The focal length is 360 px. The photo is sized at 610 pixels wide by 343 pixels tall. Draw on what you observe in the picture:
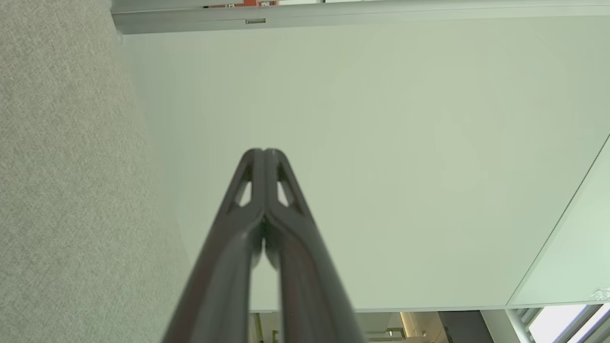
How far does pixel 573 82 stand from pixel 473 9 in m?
0.25

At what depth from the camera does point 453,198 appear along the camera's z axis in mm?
876

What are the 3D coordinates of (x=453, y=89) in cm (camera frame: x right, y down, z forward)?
(27.3, -15.4, 69.9)

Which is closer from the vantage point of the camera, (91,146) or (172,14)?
(91,146)

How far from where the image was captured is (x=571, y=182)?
85.4cm

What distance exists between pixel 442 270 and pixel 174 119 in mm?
812

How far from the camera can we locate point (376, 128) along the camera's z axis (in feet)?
2.46

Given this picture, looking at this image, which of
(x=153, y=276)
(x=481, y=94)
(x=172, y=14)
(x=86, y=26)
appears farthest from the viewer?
(x=481, y=94)

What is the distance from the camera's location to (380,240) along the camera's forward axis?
3.176 ft

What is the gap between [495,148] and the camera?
790 mm

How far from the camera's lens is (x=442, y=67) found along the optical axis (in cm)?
66.8

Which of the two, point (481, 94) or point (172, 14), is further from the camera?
point (481, 94)

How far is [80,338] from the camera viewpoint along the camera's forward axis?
0.24m

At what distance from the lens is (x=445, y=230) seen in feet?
3.11

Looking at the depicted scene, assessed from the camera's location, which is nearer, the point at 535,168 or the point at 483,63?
the point at 483,63

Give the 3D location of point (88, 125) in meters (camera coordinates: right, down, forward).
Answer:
(-0.160, -0.034, 0.244)

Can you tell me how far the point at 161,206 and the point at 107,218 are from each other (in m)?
0.14

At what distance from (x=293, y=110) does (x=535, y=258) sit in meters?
0.76

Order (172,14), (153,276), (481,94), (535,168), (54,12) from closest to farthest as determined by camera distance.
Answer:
1. (54,12)
2. (153,276)
3. (172,14)
4. (481,94)
5. (535,168)

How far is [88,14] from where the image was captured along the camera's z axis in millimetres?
242

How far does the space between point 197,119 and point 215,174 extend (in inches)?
5.99

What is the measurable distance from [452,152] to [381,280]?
1.510 ft

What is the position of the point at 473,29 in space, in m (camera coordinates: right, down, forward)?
(0.281, -0.239, 0.627)
